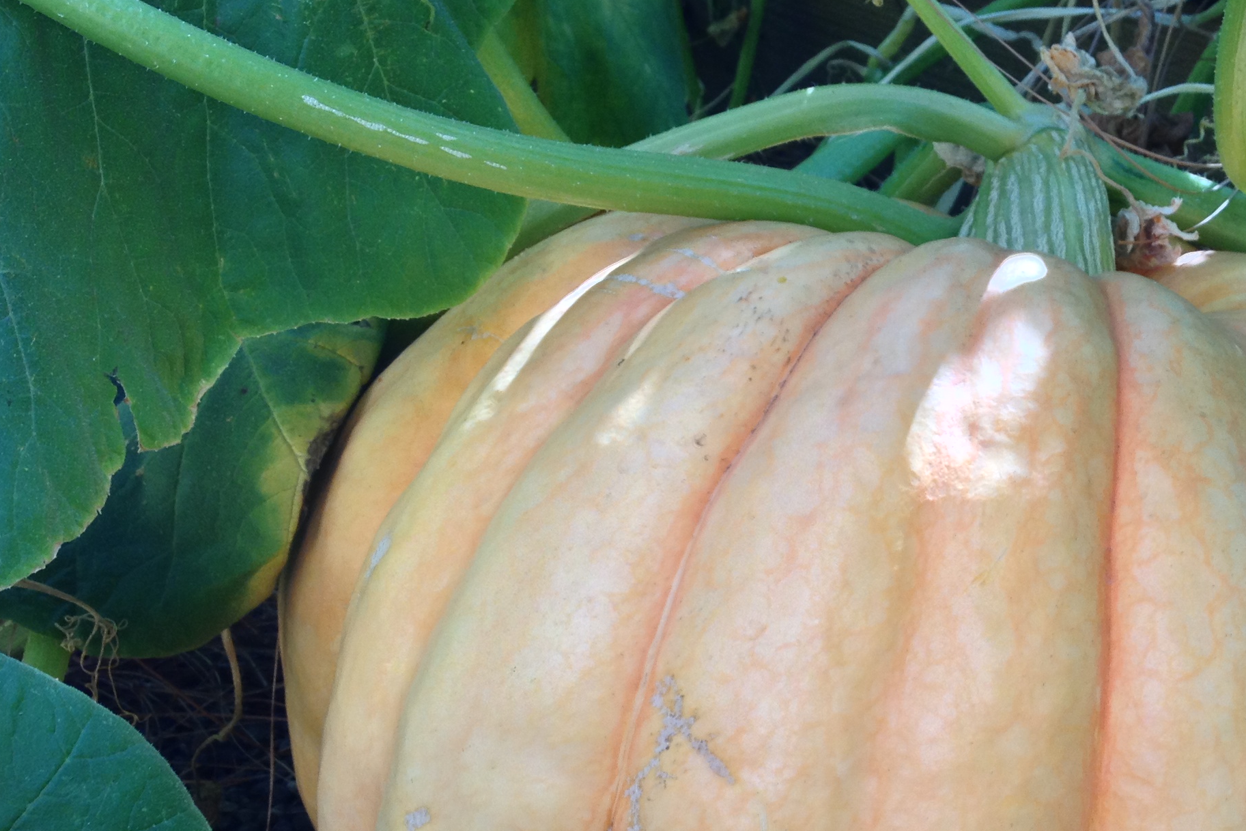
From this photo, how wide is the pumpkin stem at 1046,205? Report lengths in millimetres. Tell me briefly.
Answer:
40 millimetres or so.
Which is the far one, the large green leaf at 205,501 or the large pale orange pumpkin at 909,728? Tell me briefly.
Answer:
The large green leaf, I'd say.
